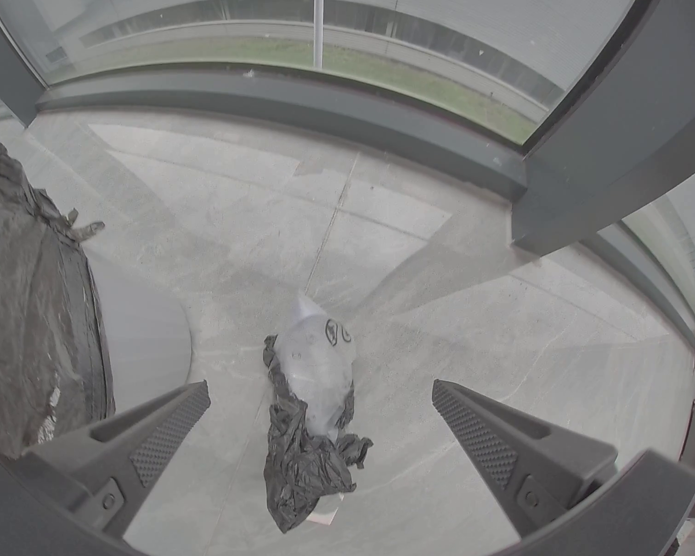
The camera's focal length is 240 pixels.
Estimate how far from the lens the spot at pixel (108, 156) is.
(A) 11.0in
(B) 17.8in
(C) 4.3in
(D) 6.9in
A
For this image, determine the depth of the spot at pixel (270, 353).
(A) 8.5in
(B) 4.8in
A
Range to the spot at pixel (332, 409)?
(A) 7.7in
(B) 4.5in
A
